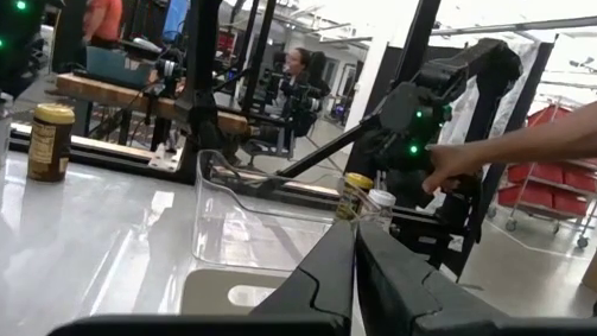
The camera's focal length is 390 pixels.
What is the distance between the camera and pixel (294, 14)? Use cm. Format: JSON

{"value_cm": 475}

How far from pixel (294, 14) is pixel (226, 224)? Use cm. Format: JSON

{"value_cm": 459}

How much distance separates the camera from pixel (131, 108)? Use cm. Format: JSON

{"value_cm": 164}

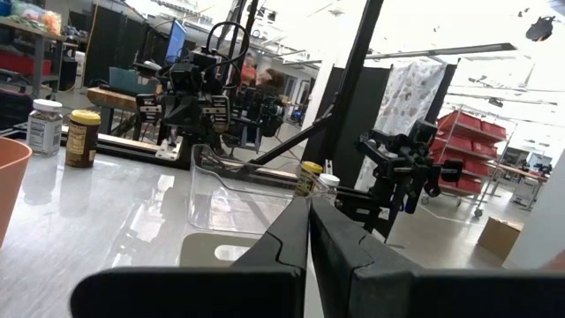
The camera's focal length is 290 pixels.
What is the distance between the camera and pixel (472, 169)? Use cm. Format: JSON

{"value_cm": 399}

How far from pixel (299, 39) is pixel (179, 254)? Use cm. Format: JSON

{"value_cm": 480}

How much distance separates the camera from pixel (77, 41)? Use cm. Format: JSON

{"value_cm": 451}

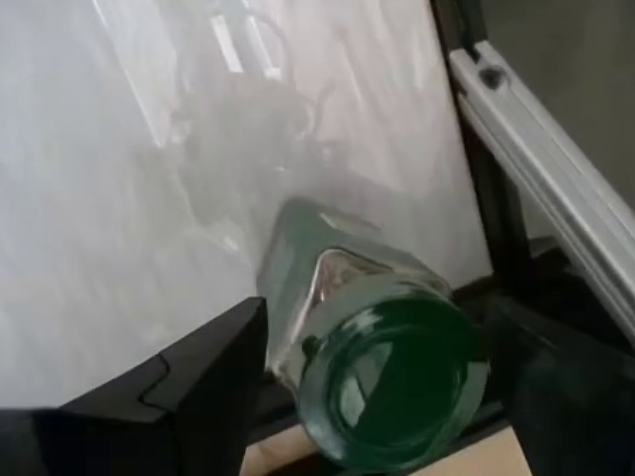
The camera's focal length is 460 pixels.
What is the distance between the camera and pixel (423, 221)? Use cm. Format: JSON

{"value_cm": 22}

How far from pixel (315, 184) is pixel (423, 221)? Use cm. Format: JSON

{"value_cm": 5}

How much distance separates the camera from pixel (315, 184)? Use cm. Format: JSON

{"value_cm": 20}

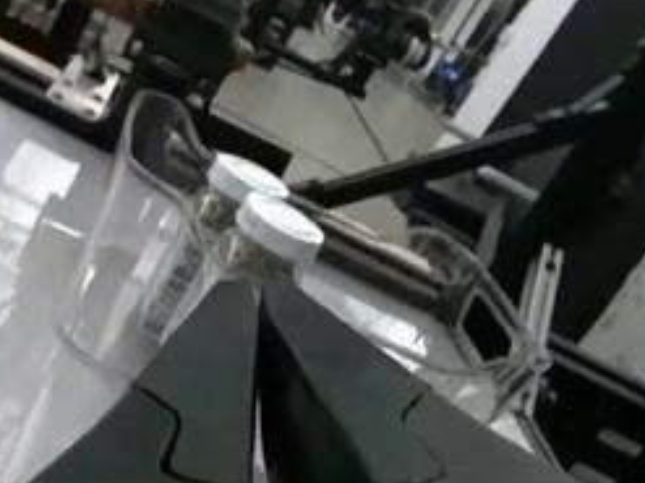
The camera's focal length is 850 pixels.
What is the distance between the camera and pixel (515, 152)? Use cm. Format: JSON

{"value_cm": 74}

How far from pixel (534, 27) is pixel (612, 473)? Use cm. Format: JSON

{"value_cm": 383}

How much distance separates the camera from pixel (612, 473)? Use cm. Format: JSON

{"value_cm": 86}

